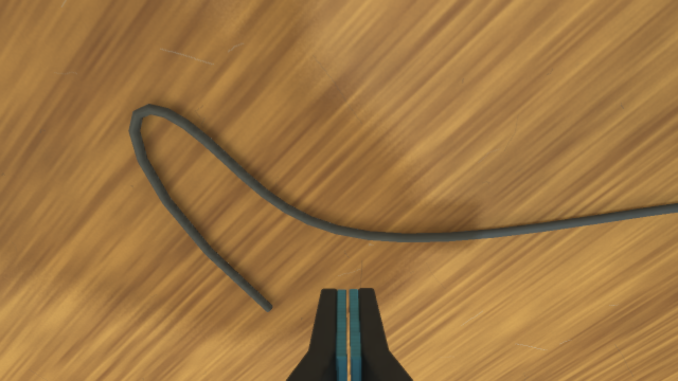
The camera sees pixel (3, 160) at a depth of 13.6 centimetres.
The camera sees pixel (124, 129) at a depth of 13.3 centimetres.
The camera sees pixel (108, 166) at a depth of 13.8 centimetres.
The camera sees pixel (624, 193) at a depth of 15.0 centimetres.
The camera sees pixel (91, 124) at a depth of 13.2 centimetres.
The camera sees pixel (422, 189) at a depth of 14.6 centimetres.
